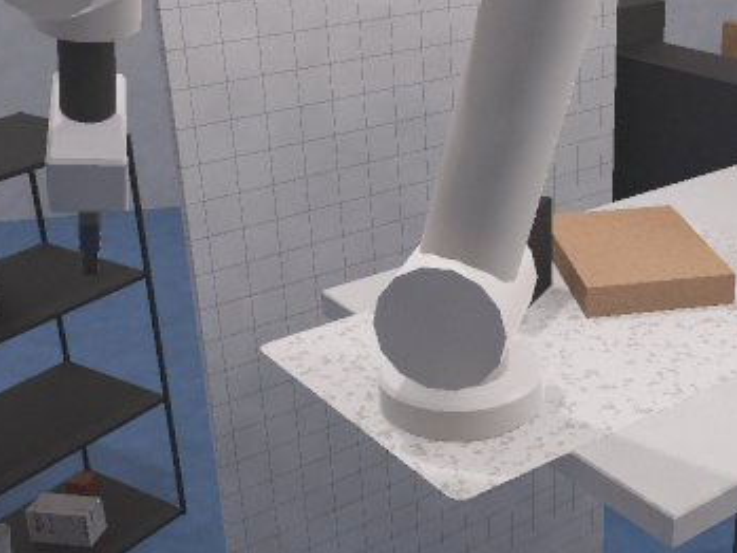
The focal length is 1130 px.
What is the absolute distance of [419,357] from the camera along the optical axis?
0.900 metres

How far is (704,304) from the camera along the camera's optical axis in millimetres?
1104

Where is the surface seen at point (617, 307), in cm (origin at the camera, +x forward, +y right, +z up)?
(109.7, 24.6, -3.0)

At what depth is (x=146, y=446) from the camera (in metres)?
2.739

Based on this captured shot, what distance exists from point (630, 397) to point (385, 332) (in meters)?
0.225

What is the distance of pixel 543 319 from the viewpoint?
1.104 metres

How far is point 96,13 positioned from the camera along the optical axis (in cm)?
87.6

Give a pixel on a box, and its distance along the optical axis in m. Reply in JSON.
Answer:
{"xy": [638, 262], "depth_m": 1.132}

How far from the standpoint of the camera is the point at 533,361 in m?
0.953

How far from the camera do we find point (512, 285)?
0.895m

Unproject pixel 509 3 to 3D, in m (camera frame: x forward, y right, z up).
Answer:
(0.782, 0.099, 0.191)

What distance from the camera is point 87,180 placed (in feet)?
2.977
